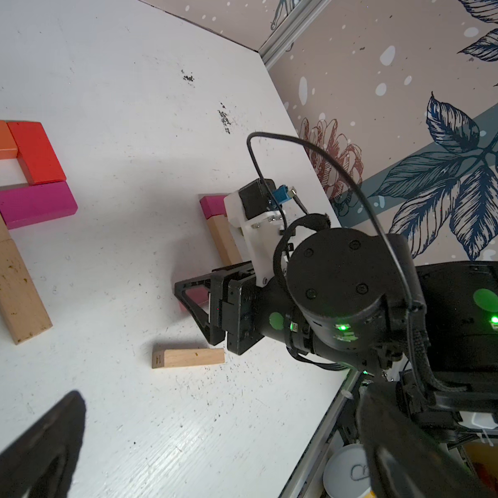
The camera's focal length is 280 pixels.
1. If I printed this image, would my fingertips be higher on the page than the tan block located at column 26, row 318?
No
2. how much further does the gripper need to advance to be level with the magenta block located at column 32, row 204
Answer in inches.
6.8 in
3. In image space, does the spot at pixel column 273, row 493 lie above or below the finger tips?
Below
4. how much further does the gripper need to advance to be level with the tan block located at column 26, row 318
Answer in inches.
4.2 in
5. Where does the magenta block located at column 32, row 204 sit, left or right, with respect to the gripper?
Left
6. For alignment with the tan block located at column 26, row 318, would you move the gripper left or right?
Left
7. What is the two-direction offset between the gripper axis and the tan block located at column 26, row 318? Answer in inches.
Left 5.9 in and down 2.3 in
